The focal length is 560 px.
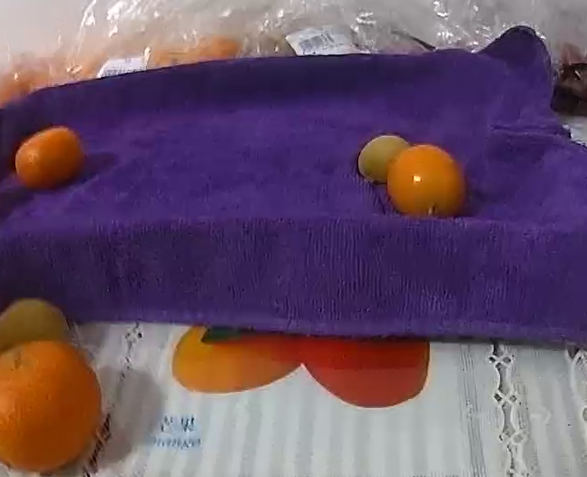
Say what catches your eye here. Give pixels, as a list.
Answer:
- purple towel (239, 211)

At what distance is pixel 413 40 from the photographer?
1.195ft

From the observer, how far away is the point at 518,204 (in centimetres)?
20.6

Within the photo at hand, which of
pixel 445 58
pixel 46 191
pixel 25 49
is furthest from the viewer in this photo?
pixel 25 49

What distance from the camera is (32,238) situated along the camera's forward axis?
193 mm

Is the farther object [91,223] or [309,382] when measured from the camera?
[91,223]

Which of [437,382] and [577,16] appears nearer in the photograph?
[437,382]

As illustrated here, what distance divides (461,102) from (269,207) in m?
0.145

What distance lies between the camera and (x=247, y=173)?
0.281m

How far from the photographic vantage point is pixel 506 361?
0.535 ft

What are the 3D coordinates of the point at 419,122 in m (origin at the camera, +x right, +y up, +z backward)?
(0.071, 0.070, -0.318)

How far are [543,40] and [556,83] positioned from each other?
3.4cm

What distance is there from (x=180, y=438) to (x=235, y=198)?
0.433ft

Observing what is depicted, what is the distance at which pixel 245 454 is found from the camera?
0.146 meters

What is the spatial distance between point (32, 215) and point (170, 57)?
0.181m

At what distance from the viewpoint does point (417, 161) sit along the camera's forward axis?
220mm

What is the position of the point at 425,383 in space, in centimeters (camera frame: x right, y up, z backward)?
(4.0, -4.3, -16.0)

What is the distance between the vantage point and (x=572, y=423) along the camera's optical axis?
14.1cm
